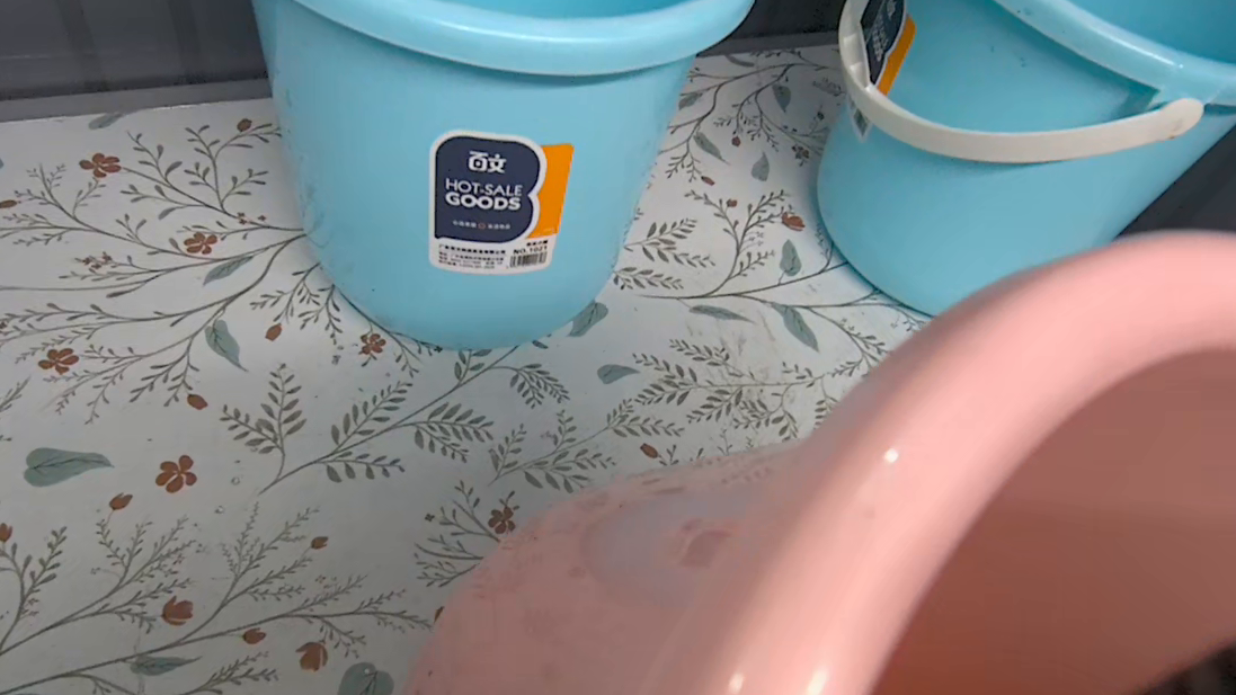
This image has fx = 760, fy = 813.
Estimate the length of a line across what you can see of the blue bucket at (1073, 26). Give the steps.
True span ~ 19.5 cm
Edges: (846, 1), (1189, 165)
Apparent span = sqrt((1189 - 846)**2 + (165 - 1)**2) = 380 px
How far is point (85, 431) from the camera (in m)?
0.33
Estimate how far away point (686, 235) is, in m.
0.47
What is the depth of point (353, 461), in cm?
34.8
